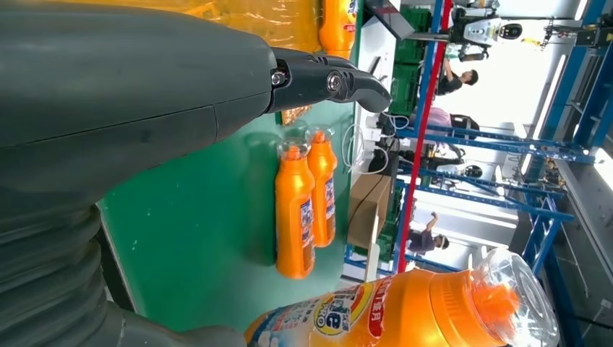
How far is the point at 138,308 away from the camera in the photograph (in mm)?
354
